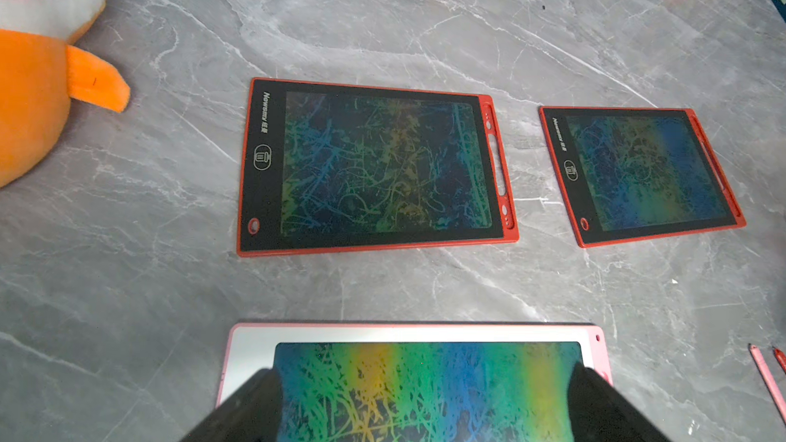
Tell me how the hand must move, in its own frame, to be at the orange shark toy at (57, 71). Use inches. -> Go 9.8 in left, 2.4 in up and 6.4 in forward.
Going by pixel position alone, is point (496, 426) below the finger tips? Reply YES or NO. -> YES.
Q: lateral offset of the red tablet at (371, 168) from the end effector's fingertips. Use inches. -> 2.2 in left, approximately.
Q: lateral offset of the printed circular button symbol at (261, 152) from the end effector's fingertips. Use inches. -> 5.5 in left, approximately.
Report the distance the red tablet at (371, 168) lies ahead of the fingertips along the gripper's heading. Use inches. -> About 7.6 in, forward only.
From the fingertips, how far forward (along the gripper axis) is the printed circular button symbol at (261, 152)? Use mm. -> Around 182 mm forward.
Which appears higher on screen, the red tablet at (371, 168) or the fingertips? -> The red tablet at (371, 168) is higher in the image.
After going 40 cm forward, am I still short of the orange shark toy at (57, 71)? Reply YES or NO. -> NO
